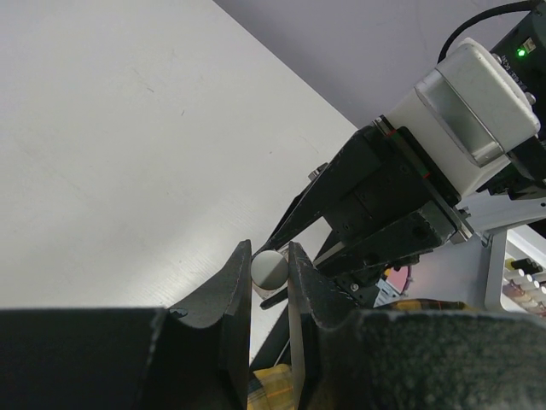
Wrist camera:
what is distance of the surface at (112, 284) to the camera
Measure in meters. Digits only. 0.449
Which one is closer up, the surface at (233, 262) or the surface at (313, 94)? surface at (233, 262)
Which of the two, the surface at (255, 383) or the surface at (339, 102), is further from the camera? surface at (339, 102)
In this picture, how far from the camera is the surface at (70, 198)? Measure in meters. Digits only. 0.466
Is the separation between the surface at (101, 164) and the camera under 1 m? yes
